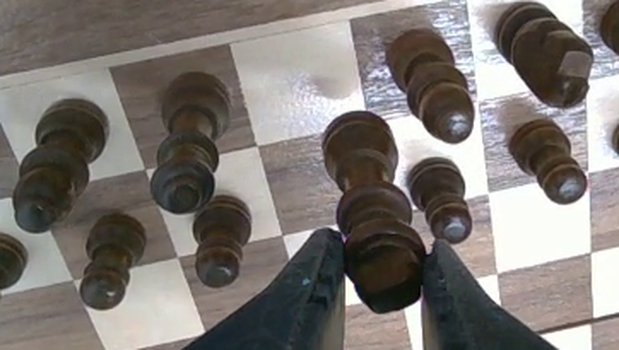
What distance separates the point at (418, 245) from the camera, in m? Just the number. 0.139
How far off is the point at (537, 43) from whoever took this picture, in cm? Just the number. 16.6
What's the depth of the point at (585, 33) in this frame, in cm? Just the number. 19.0
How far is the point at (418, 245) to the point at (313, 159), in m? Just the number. 0.071
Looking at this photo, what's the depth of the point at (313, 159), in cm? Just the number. 20.6
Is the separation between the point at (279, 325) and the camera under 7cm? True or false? false
